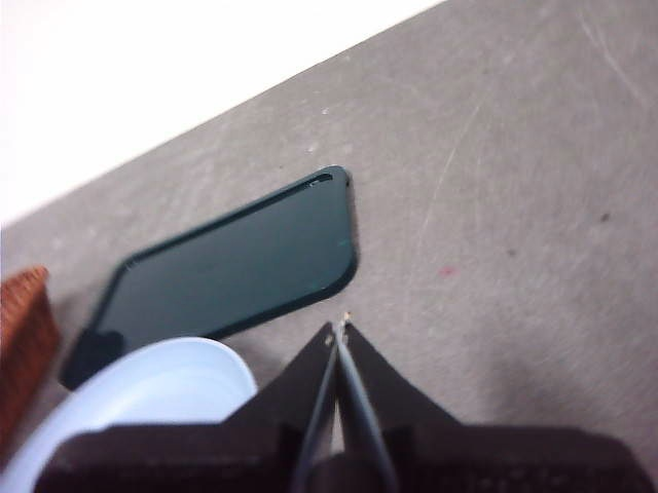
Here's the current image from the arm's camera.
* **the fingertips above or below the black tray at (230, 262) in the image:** below
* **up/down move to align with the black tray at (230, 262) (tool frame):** down: 8 cm
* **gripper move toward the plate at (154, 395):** left: 12 cm; down: 13 cm; forward: 15 cm
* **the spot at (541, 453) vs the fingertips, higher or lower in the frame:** lower
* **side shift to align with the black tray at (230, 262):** left: 9 cm
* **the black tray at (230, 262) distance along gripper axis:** 25 cm
